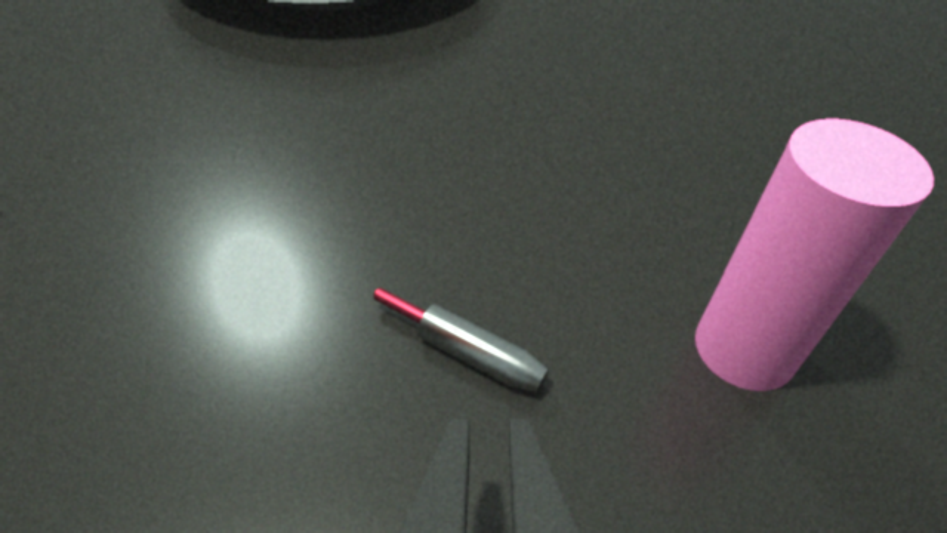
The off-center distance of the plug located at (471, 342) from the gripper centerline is 5 mm left.
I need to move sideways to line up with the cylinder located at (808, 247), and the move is 68 mm right.
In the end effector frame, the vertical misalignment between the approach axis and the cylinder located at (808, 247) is 33 mm up.
